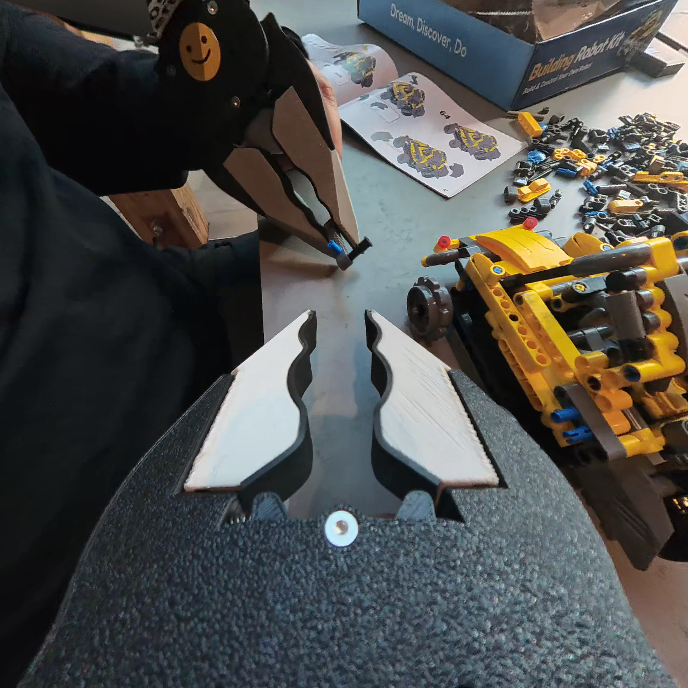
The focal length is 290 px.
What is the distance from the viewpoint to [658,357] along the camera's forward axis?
97 millimetres

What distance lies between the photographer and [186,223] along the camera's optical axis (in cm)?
99.5

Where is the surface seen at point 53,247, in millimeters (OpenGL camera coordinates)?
(-157, 52, -156)

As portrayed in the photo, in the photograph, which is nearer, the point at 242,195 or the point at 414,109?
the point at 242,195

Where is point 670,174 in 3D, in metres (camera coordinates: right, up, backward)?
(0.285, 0.148, -0.252)

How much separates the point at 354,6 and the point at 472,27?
30.0cm

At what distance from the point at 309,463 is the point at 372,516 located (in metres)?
0.092

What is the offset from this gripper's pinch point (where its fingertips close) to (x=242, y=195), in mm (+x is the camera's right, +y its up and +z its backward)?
(-70, 88, -46)

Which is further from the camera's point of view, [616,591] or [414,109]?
[414,109]

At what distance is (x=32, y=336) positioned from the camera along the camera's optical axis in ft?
0.457

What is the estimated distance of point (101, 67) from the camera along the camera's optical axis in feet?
0.708

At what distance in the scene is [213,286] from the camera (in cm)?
32.4

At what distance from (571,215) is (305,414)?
29.5 cm

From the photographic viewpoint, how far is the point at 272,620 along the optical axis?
0.041 meters

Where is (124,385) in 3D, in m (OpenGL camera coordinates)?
(-0.134, -0.025, -0.176)

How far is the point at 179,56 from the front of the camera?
0.169m

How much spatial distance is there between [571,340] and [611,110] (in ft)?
1.234

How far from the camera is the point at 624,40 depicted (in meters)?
0.324

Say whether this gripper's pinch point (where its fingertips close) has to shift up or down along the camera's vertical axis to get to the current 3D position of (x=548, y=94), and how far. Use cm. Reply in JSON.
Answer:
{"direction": "up", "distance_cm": 27.2}

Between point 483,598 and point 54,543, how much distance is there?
0.216m

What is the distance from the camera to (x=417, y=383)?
9.1 centimetres

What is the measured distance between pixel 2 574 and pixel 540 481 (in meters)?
0.235

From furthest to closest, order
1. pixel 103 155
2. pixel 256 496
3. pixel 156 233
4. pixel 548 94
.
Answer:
1. pixel 156 233
2. pixel 548 94
3. pixel 103 155
4. pixel 256 496

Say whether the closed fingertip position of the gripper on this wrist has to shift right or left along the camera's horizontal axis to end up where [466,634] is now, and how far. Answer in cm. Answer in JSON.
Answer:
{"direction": "right", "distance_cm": 1.8}

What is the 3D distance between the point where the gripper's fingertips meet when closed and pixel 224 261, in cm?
25.6

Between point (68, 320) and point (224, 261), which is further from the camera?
point (224, 261)

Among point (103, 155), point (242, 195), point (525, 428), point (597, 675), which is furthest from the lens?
point (103, 155)
